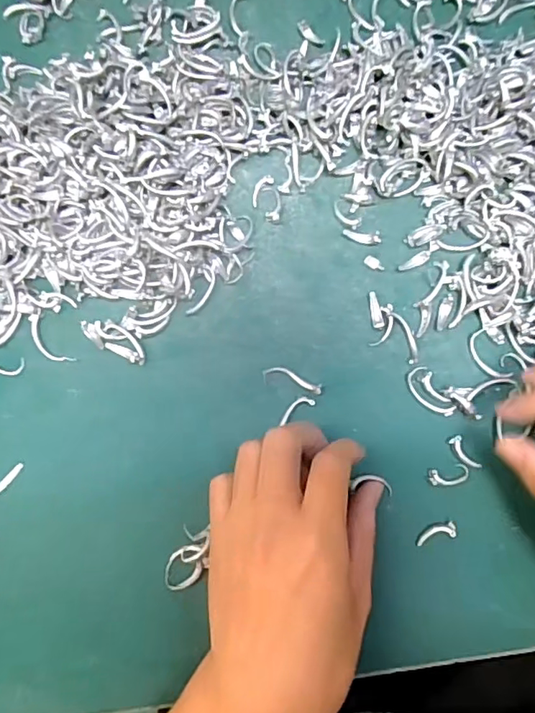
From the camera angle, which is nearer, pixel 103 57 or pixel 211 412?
pixel 211 412

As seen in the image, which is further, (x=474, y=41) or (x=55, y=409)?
(x=474, y=41)

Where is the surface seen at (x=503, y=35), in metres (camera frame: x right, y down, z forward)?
(0.141, -0.191, 0.322)

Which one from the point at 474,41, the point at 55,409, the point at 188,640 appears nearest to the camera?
the point at 188,640

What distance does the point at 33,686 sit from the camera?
0.259 meters

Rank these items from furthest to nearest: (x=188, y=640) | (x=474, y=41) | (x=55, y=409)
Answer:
(x=474, y=41)
(x=55, y=409)
(x=188, y=640)

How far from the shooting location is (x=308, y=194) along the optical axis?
309 mm

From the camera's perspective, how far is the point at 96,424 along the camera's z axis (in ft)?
0.928

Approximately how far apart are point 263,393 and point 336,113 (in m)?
0.166

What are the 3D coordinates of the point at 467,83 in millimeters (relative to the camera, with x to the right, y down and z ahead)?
(117, -159, 315)

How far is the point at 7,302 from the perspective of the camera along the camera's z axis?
293 millimetres

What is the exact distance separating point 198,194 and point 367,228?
0.095 m

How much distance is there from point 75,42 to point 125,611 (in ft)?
1.072

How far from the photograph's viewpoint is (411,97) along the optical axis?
1.022 ft

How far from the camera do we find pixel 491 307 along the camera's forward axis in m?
0.288

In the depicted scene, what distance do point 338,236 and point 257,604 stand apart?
0.632ft

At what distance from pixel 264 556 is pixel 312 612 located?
1.06 inches

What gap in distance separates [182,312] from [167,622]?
157 millimetres

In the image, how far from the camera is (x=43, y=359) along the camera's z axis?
0.957 ft

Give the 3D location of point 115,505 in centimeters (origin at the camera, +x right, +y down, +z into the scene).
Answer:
(-7.8, 7.6, 27.6)

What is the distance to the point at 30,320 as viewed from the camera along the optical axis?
294 mm

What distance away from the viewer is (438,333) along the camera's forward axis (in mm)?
292

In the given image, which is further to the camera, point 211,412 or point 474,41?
point 474,41
